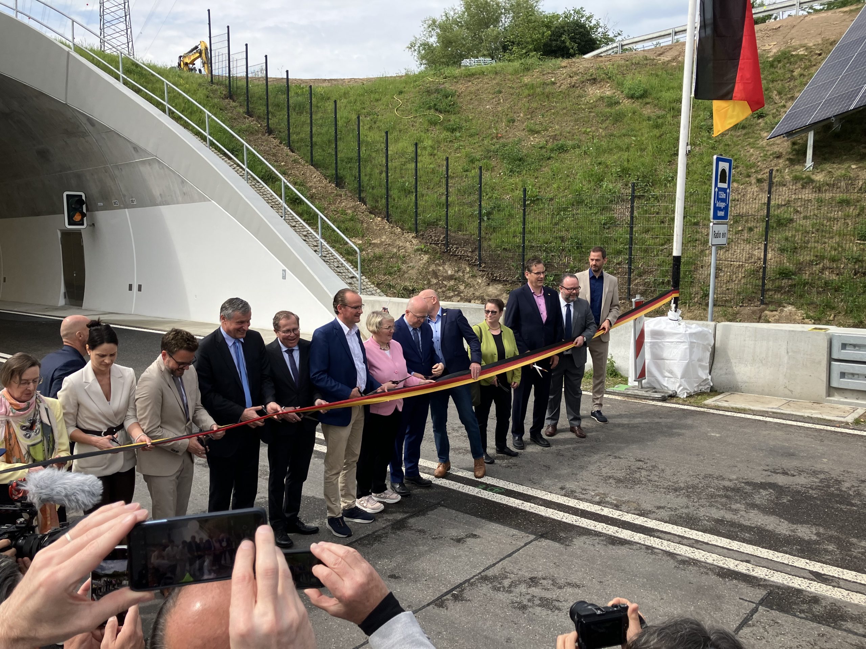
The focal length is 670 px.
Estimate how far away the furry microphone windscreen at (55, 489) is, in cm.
323.8
